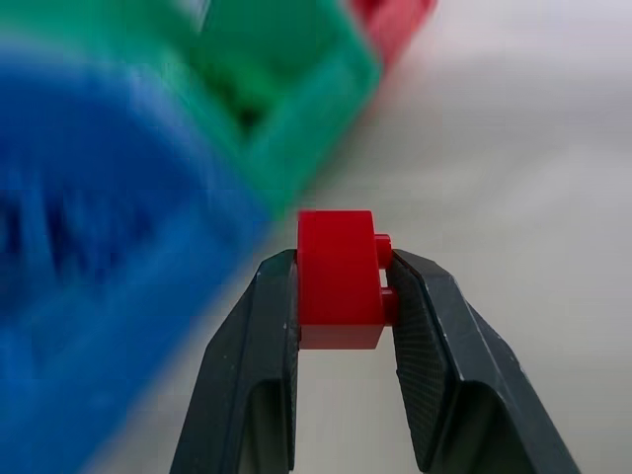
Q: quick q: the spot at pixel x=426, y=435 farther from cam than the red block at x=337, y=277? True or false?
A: False
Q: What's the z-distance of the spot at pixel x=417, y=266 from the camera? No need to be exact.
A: Around 8 cm
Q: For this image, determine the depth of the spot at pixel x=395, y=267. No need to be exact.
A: Around 9 cm
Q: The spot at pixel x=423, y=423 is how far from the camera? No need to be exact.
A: Around 7 cm
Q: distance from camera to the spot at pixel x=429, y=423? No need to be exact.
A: Around 6 cm
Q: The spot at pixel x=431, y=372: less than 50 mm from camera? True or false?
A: False
